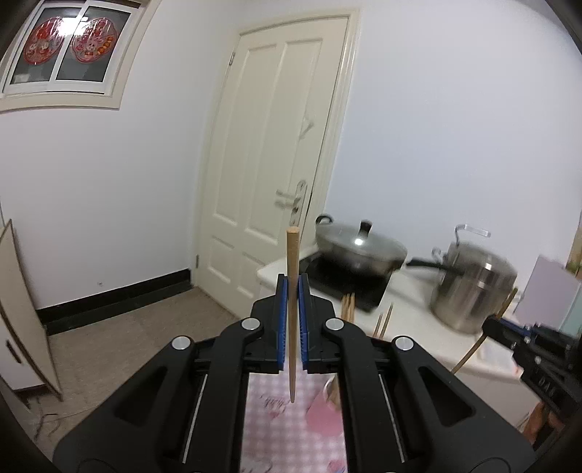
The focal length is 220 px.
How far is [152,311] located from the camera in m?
1.25

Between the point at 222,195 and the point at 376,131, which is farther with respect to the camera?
the point at 222,195

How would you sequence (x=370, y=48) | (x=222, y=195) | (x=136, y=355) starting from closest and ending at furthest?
(x=370, y=48) → (x=136, y=355) → (x=222, y=195)

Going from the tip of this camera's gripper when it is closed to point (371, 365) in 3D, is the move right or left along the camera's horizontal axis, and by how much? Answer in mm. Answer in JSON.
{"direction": "right", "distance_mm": 25}

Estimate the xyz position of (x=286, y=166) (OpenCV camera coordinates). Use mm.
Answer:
(-32, -297, 1126)

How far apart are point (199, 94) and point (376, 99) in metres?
1.16

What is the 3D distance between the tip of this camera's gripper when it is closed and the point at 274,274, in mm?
548

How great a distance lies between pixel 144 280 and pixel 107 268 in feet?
1.09

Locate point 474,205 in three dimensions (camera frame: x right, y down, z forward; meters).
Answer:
(0.734, -0.076, 0.685)

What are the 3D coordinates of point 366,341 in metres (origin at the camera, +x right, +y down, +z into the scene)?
(0.026, 0.041, 0.069)

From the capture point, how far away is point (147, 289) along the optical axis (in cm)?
138.4

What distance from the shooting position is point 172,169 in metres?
1.33

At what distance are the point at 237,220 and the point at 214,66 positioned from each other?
1140 mm

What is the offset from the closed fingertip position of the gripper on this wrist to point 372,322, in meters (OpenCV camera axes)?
(0.205, 0.218, 0.384)

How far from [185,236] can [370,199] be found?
1353mm

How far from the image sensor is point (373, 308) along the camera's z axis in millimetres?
526

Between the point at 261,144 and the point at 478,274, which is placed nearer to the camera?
the point at 478,274

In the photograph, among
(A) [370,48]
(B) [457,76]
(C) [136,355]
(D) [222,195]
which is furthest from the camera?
(D) [222,195]

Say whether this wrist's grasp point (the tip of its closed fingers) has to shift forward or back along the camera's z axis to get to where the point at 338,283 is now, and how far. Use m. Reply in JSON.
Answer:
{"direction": "forward", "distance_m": 0.484}

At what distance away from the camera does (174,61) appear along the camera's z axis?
1.00 meters

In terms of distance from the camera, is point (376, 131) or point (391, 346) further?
point (376, 131)

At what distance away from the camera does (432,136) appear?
746mm

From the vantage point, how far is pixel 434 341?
45.1 centimetres

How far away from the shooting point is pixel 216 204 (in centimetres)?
144.7

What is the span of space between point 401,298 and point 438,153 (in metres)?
0.59

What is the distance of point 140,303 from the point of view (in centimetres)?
126.7

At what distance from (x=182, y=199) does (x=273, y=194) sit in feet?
2.47
